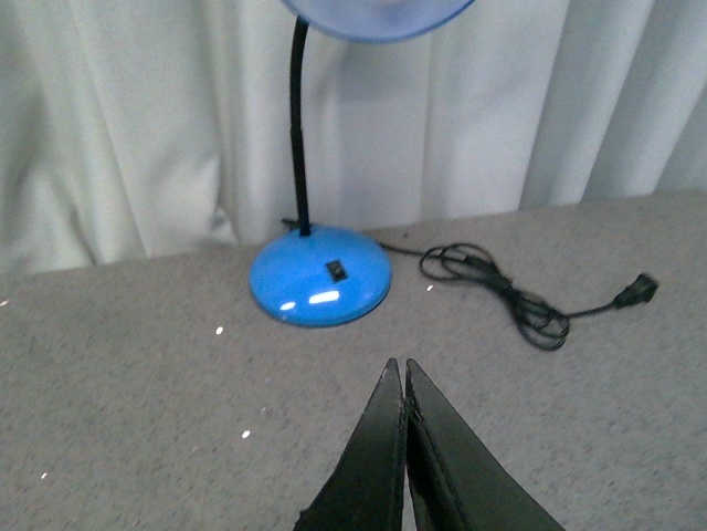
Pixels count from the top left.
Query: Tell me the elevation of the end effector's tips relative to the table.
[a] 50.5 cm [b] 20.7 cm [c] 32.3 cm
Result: b
